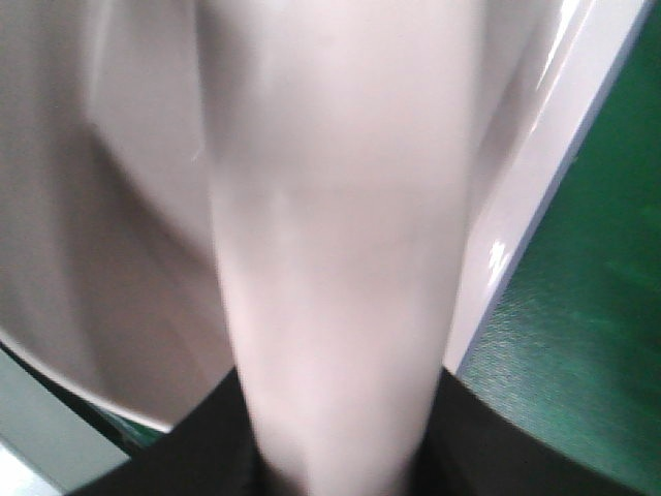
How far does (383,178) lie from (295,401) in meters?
0.04

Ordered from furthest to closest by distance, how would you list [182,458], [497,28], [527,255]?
[527,255] → [497,28] → [182,458]

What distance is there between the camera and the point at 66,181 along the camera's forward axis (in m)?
0.16

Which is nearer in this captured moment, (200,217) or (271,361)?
(271,361)

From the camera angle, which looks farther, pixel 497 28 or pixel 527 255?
pixel 527 255

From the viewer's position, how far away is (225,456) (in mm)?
70

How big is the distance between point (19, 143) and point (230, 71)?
0.10 metres

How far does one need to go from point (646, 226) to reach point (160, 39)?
178mm

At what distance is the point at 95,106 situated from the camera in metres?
0.17

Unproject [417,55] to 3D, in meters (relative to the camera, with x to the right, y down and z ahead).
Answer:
(0.013, -0.027, 0.079)

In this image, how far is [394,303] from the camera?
0.259 ft

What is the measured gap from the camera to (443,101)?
8.1 cm

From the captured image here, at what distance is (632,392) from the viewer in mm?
192

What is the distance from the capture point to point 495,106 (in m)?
0.17

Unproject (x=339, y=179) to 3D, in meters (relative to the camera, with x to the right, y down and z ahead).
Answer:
(0.001, -0.008, 0.077)

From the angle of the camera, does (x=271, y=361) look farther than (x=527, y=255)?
No

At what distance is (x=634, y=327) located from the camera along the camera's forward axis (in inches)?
7.33

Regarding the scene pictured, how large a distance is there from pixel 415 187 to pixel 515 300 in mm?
131

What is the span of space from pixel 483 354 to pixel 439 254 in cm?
13.5

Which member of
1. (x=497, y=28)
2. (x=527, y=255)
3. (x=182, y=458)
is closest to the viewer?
(x=182, y=458)

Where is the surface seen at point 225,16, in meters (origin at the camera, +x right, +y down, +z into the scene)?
(-0.017, -0.034, 0.081)

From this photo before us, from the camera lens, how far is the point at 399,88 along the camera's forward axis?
7.8cm
